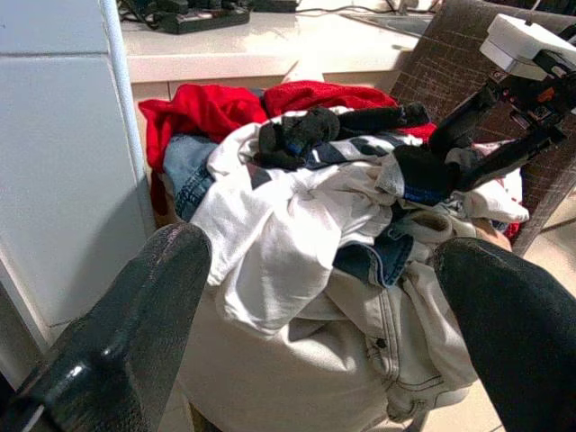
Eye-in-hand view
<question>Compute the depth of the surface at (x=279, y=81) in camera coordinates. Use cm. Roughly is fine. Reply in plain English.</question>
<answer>Somewhere near 62 centimeters.</answer>
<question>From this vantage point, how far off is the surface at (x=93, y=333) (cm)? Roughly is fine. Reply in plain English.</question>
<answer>About 6 centimeters from the camera.</answer>
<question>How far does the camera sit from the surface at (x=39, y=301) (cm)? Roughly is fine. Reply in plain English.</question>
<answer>38 centimeters from the camera.</answer>
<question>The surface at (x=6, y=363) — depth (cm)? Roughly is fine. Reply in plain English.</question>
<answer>Looks like 39 centimeters.</answer>
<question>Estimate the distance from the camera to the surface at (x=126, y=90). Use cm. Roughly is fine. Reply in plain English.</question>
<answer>31 centimeters or so.</answer>
